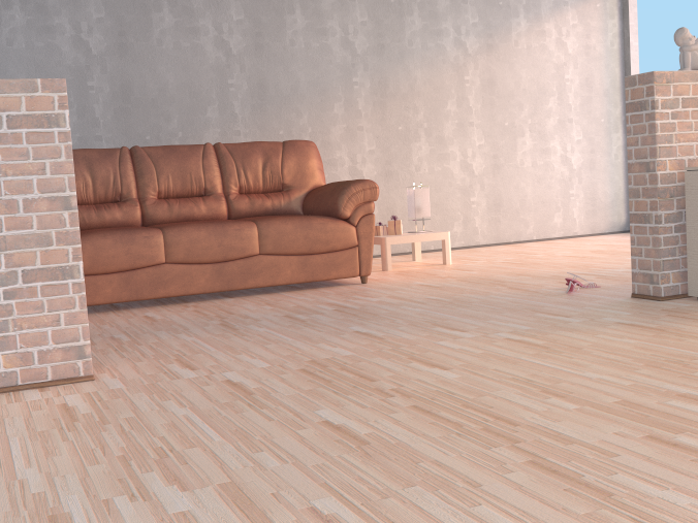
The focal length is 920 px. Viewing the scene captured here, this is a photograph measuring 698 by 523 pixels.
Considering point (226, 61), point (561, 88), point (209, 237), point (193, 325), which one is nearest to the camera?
point (193, 325)

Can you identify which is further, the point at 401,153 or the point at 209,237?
the point at 401,153

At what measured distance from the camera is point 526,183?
27.0 ft

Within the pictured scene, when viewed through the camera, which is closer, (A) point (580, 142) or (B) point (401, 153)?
(B) point (401, 153)

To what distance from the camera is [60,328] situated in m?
3.20

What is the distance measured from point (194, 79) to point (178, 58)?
20cm

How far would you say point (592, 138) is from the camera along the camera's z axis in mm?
8467

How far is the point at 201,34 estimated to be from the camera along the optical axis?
7008 millimetres

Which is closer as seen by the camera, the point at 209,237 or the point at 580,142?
the point at 209,237

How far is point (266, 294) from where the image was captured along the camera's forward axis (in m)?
5.53

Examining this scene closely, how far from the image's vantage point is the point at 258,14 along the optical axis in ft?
23.5

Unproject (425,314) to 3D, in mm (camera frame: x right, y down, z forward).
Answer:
(363, 248, 4310)

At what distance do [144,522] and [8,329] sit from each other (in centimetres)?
156

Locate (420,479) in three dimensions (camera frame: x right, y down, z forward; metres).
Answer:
(0.15, 0.47, 1.95)

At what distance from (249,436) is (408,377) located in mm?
748

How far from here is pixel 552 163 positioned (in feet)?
27.3

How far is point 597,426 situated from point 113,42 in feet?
17.9

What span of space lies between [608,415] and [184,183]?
4.11m

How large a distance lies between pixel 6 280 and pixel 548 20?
6.29 meters

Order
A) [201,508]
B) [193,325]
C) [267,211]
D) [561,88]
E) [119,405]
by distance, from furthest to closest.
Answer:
[561,88] → [267,211] → [193,325] → [119,405] → [201,508]

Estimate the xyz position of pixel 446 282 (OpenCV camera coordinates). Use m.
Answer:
(0.59, 0.13, 5.56)

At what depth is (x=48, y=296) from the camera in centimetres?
318

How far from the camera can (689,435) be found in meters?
2.13
